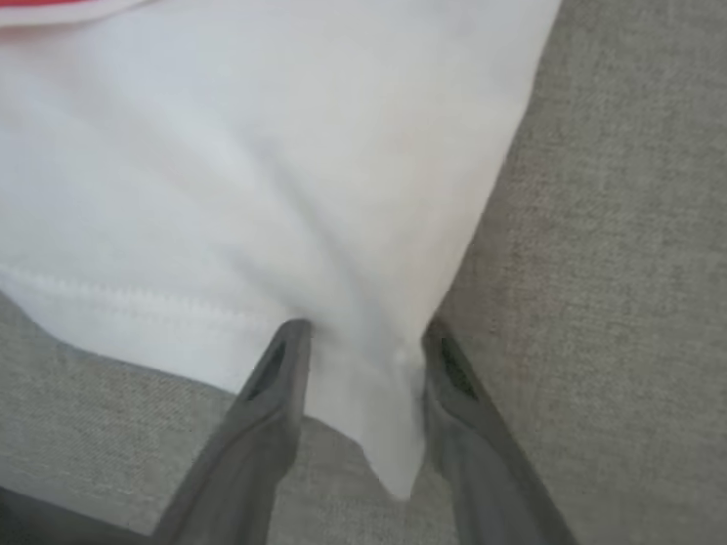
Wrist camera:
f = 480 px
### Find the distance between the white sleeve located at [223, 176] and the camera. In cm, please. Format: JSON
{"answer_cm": 10.3}

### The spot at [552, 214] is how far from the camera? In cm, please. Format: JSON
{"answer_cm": 8.9}

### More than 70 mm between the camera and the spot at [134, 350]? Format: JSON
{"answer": true}

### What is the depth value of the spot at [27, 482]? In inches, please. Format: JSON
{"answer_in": 4.9}

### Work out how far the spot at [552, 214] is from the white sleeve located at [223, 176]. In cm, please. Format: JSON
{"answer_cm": 6.7}

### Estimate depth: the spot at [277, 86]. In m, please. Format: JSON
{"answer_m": 0.099}

